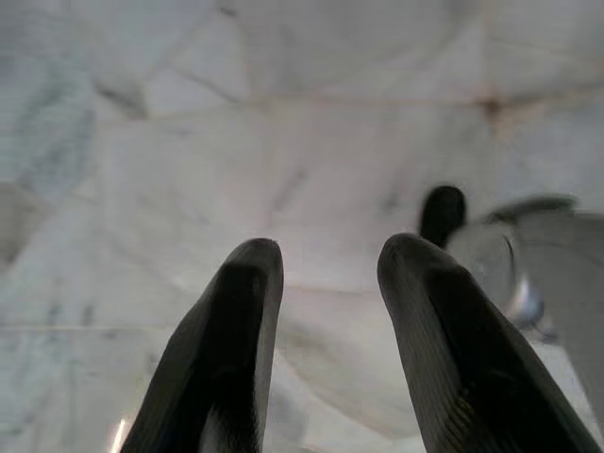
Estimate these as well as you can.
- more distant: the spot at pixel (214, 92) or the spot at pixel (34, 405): The spot at pixel (34, 405).
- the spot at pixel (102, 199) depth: 80 centimeters.
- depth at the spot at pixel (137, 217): 78 centimeters.
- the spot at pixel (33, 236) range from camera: 82 centimeters.
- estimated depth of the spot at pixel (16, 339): 84 centimeters.
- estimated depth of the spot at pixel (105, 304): 81 centimeters.
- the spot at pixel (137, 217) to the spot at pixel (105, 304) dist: 20 centimeters.
